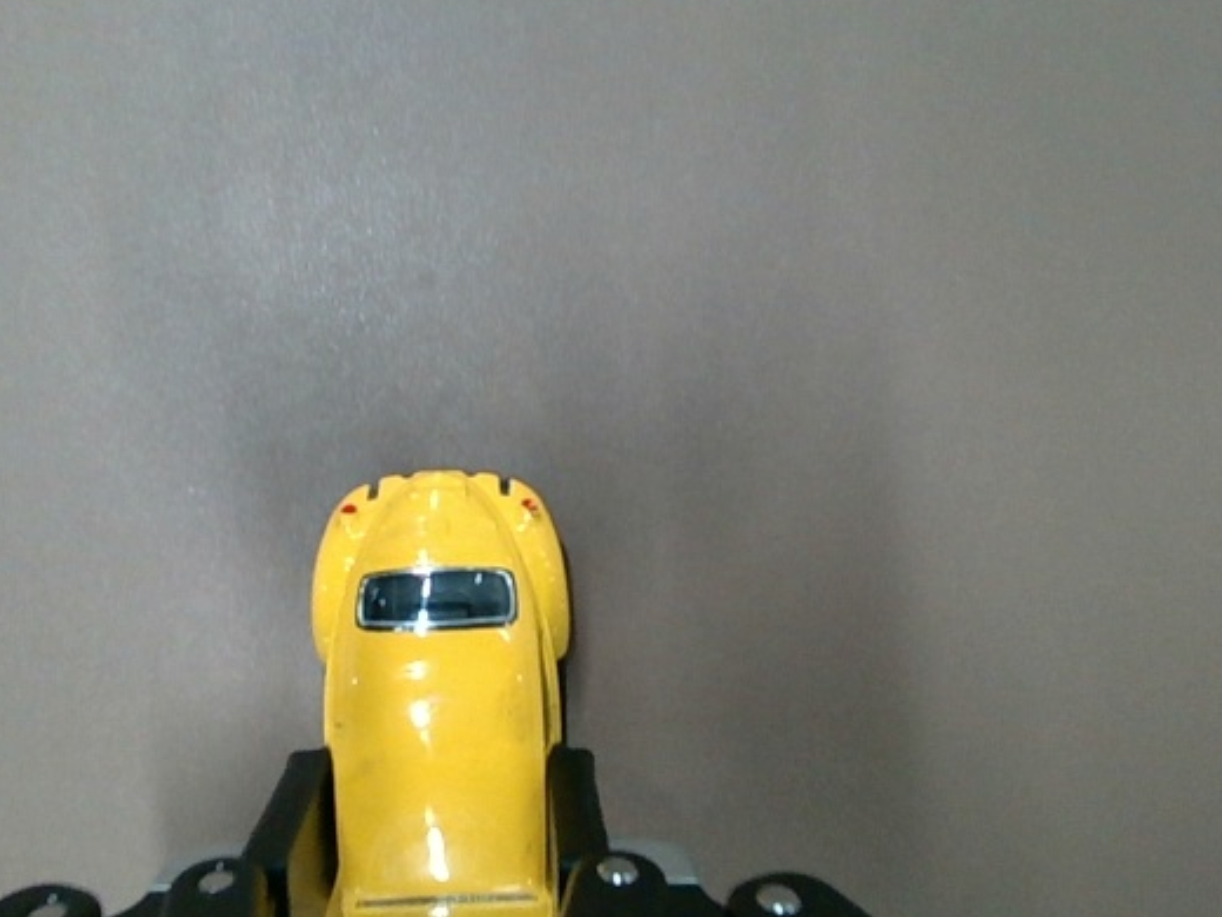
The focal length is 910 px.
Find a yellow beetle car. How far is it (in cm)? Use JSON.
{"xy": [440, 586], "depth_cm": 14.4}
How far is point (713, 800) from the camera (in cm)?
18.3
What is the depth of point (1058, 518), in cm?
18.4
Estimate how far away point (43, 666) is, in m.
0.179
